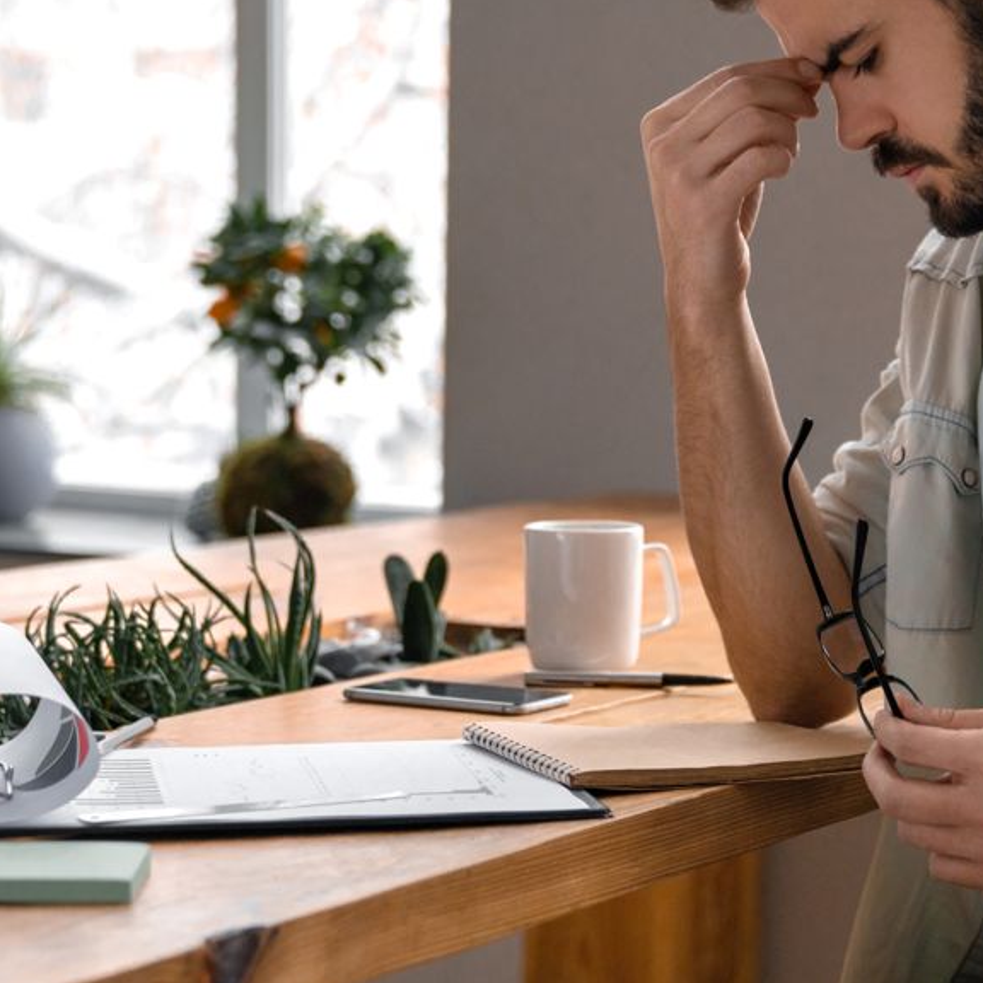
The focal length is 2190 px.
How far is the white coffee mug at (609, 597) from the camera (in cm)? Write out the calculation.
Edges: (524, 595), (681, 595)
Real size parallel to the image plane: about 11.8 cm
Size in the image = 681 - 524 = 157 px
Depth = focal length * real size / size in the image = 2190 * 11.8 / 157 = 164.6 cm
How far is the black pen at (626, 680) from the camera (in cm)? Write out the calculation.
Edges: (525, 679), (730, 680)
Real size parallel to the image plane: about 15.4 cm
Size in the image = sqrt((730 - 525)^2 + (680 - 679)^2) = 205 px
Depth = focal length * real size / size in the image = 2190 * 15.4 / 205 = 164.5 cm
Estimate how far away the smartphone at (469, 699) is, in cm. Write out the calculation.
Edges: (343, 690), (570, 702)
Real size parallel to the image plane: about 16.0 cm
Size in the image = sqrt((570 - 343)^2 + (702 - 690)^2) = 227 px
Depth = focal length * real size / size in the image = 2190 * 16.0 / 227 = 154.4 cm
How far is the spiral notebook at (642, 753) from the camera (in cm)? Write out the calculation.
Edges: (462, 741), (868, 741)
Real size parallel to the image plane: about 25.1 cm
Size in the image = 868 - 462 = 406 px
Depth = focal length * real size / size in the image = 2190 * 25.1 / 406 = 135.4 cm
